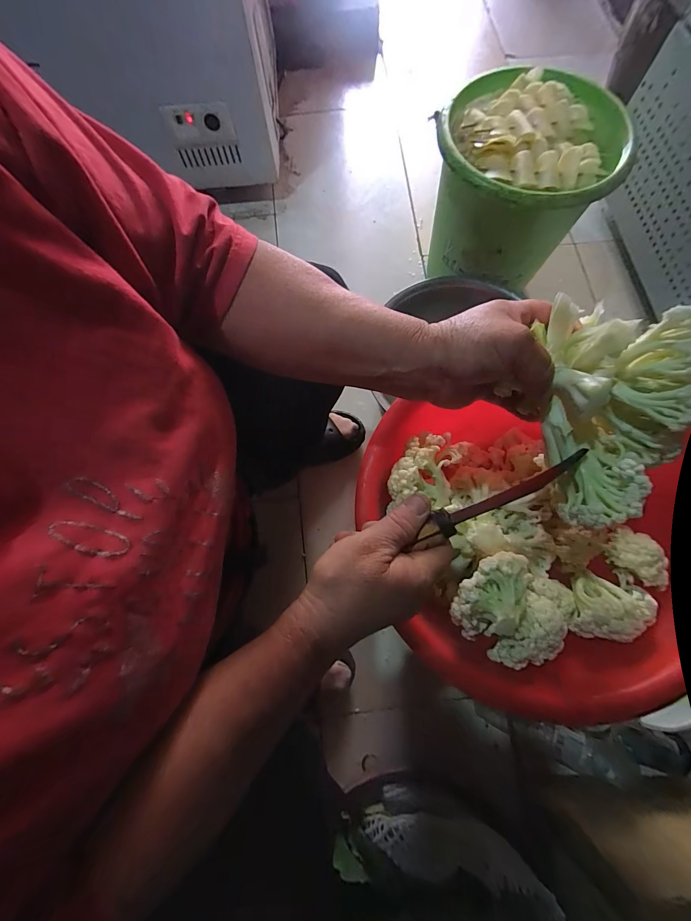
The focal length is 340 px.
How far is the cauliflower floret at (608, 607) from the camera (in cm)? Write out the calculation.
Edges: (575, 607), (658, 607)
True size ≈ 8.4 cm
Size in pixels = 658 - 575 = 83 px
Distance = focal length × true size / size in pixels = 340 × 8.4 / 83 = 34.4 cm
